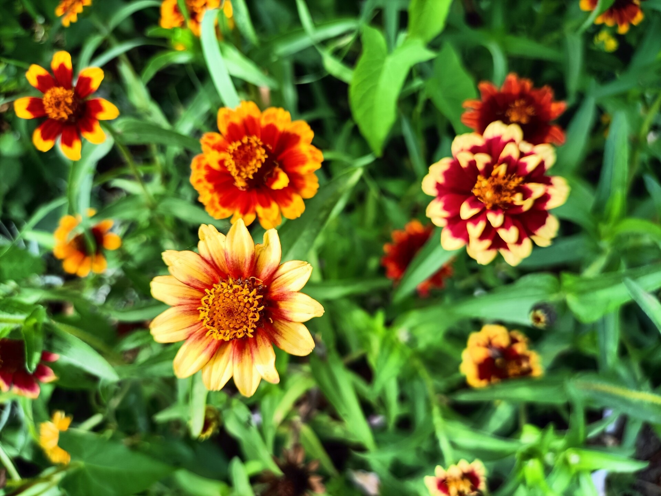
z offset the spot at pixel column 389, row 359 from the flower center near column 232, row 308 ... 7 centimeters
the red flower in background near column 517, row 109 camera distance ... 20 centimeters
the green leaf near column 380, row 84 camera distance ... 21 centimeters
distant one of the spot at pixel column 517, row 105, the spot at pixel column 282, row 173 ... the spot at pixel column 517, row 105
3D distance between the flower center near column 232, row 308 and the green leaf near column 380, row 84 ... 10 centimeters
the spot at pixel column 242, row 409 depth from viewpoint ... 22 centimeters
